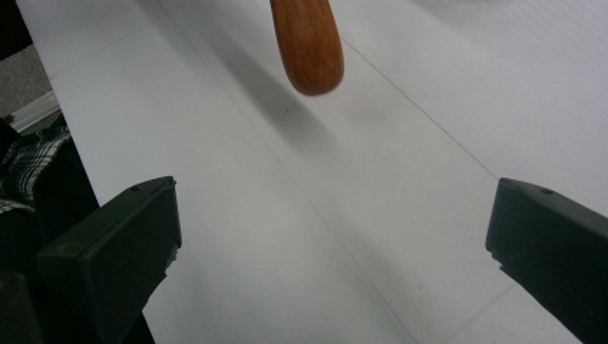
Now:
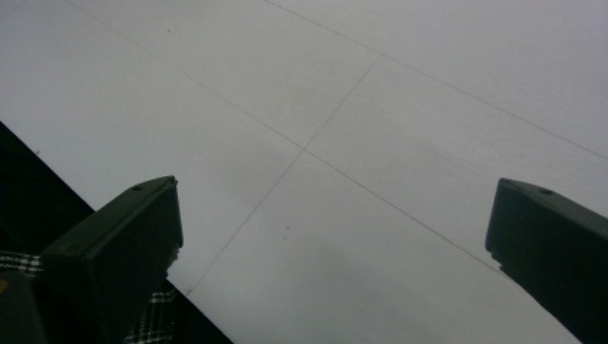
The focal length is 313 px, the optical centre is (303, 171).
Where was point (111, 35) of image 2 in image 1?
[220, 95]
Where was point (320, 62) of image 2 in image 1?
[472, 223]
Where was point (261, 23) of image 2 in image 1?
[403, 136]
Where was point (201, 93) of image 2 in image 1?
[308, 216]
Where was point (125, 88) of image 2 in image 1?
[221, 174]
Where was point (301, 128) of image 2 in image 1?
[428, 320]
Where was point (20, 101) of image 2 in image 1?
[109, 152]
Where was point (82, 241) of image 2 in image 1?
on the gripper
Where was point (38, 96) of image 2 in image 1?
[127, 152]
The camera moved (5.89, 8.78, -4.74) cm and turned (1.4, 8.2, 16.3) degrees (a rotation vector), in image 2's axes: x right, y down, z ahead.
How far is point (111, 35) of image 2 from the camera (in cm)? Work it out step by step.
In image 1: (220, 95)
Lens distortion: small
Corrected for the turn = (220, 95) rotated by (-1.4, -8.2, -16.3) degrees = (153, 133)
Parallax in y = 133 − 35 = 98 px
Pixels from centre = 133 − 171 = -38 px
Depth = (focal length × move down − pixels from centre × move ahead) / parallax = (313 × 8.78 − (-38) × (-4.74)) / 98 = (2748.14 − 180.12) / 98 = 2568.02 / 98 = 26.2 cm
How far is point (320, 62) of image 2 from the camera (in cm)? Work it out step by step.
In image 1: (472, 223)
Lens distortion: small
Corrected for the turn = (472, 223) rotated by (-1.4, -8.2, -16.3) degrees = (427, 187)
Parallax in y = 187 − 62 = 125 px
Pixels from centre = 187 − 171 = 16 px
Depth = (focal length × move down − pixels from centre × move ahead) / parallax = (313 × 8.78 − 16 × (-4.74)) / 125 = (2748.14 − (-75.84)) / 125 = 2823.98 / 125 = 22.6 cm
